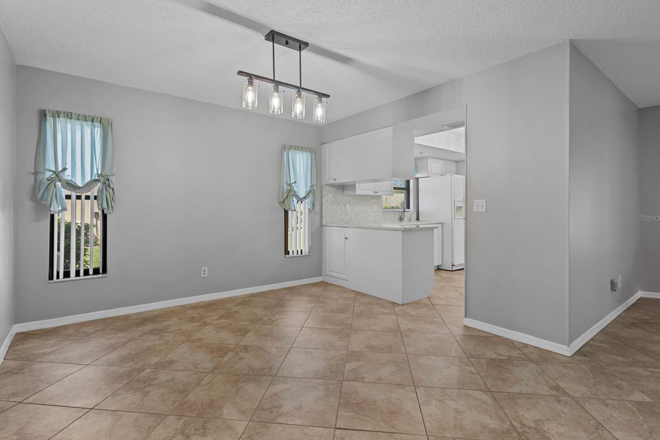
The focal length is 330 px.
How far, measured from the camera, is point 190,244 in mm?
3952

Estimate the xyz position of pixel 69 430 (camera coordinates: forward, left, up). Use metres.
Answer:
(1.64, 1.31, -1.05)

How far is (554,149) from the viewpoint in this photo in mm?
2568

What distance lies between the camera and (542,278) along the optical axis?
105 inches

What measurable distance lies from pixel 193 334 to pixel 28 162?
7.22ft

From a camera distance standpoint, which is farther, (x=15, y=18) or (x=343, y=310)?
(x=343, y=310)

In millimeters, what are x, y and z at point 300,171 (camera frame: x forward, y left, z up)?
(4865, 446, 721)

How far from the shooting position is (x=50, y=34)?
2.49 metres

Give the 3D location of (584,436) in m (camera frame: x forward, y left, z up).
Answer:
(1.60, -1.24, -1.05)

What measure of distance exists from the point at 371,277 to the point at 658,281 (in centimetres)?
369

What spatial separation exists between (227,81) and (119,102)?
120 centimetres

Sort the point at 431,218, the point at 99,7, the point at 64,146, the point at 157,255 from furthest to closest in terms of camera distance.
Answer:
the point at 431,218 → the point at 157,255 → the point at 64,146 → the point at 99,7

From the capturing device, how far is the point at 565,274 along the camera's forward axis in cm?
252

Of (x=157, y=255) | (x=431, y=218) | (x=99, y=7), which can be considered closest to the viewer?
(x=99, y=7)

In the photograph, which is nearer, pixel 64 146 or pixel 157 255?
pixel 64 146

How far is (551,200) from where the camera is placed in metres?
2.59

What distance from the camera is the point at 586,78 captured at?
9.12 feet

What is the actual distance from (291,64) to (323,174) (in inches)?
90.0

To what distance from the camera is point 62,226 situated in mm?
3171

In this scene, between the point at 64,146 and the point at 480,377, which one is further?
the point at 64,146

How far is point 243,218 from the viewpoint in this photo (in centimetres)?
439

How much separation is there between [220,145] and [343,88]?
5.69 ft

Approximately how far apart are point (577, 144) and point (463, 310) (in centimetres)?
191
